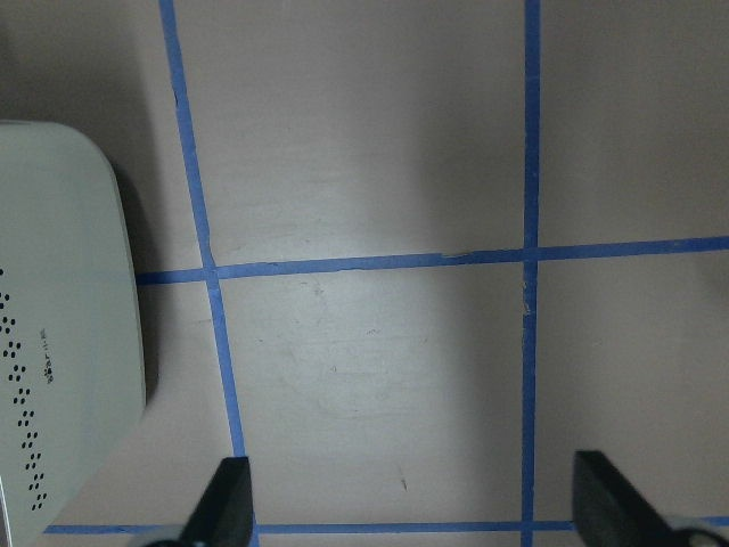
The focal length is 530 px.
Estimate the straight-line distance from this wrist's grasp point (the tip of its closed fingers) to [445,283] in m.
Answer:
0.25

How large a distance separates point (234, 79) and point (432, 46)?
13.8 cm

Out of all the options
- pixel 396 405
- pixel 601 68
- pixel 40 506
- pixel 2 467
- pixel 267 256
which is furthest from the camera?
pixel 396 405

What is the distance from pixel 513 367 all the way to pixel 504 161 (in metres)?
0.16

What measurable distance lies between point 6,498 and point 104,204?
18.7 centimetres

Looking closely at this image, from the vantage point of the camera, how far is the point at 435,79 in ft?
1.18

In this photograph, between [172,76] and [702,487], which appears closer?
[172,76]

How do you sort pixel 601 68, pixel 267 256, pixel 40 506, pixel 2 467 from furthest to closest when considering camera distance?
pixel 267 256, pixel 601 68, pixel 40 506, pixel 2 467

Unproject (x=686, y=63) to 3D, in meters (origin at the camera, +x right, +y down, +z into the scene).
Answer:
(0.209, -0.139, 0.345)

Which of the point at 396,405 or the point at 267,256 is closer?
the point at 267,256

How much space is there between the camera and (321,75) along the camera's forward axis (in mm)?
363

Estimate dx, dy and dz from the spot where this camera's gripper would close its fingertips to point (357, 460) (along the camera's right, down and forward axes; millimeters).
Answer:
(-21, 99, 285)

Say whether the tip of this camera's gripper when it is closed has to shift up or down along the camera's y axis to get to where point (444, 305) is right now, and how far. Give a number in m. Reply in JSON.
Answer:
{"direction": "up", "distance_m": 0.034}

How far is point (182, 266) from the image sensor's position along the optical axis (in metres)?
0.41

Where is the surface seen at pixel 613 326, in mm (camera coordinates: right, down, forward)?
(185, 38, 398)

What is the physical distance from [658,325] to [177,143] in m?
0.38

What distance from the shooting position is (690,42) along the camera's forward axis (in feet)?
1.12

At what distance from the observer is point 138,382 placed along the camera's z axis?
40.7 cm

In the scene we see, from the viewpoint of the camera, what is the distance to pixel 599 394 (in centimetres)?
41.4

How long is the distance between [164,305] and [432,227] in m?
0.22

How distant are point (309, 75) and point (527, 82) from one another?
0.487 ft

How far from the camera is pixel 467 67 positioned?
355 millimetres

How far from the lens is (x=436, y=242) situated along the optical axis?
0.39 metres

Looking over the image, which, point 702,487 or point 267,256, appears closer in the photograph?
point 267,256

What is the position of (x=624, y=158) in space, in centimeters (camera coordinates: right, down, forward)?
(17.7, -8.1, 36.4)

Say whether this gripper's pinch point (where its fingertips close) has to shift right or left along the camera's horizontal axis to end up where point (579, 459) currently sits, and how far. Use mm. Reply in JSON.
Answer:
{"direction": "right", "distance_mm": 44}

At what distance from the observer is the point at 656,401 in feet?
1.35
